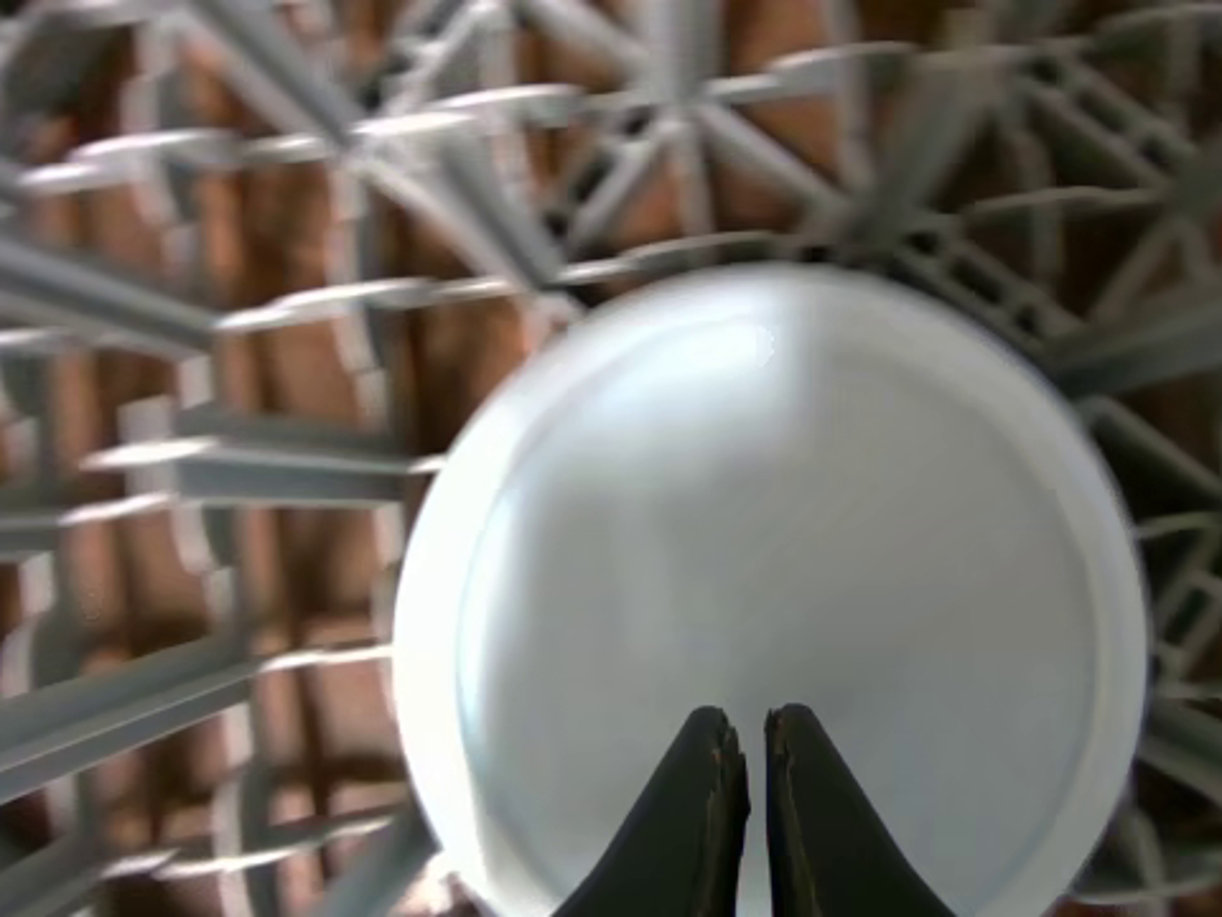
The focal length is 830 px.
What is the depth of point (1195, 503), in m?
0.19
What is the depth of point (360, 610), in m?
0.19
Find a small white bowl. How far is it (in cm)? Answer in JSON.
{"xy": [772, 505], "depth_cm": 10.5}
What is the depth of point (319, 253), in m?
0.20
